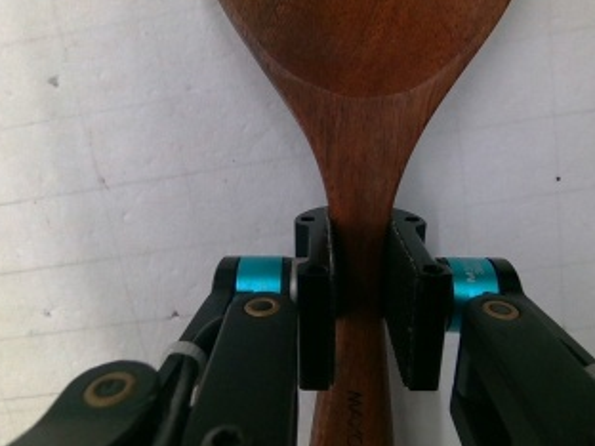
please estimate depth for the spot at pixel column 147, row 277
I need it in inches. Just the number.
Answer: 4.6
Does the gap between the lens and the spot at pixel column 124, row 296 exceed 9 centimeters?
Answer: yes
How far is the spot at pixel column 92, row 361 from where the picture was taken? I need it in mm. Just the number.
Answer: 124
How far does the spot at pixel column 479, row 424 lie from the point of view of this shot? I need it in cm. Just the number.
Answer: 6.3
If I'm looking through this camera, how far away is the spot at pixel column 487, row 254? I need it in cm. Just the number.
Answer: 10.8
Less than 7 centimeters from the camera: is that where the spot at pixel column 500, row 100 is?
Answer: no
